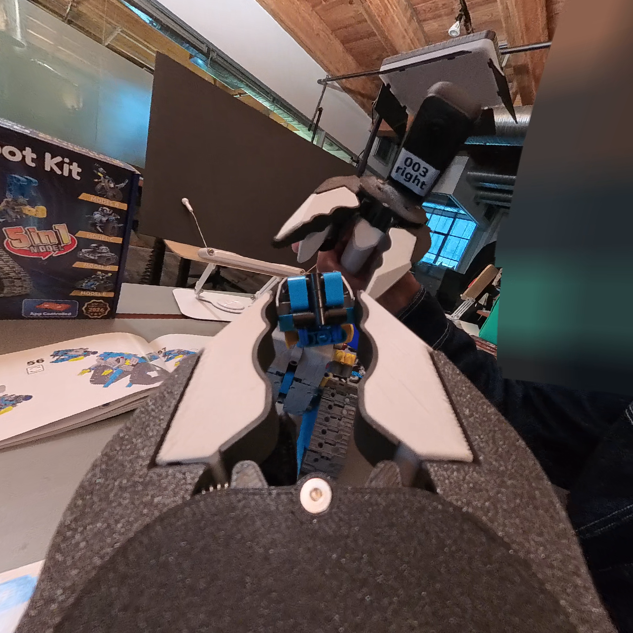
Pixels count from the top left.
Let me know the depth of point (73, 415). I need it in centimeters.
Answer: Its depth is about 23.7 centimeters.
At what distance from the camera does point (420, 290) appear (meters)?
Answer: Estimated at 0.328 meters.
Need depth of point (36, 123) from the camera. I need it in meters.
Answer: 2.575 meters.
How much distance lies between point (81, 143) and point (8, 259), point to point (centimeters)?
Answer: That's roughly 362.8 centimeters.
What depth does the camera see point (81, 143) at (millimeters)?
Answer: The camera is 2816 millimeters from point (81, 143).
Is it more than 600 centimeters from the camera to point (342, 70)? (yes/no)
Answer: no
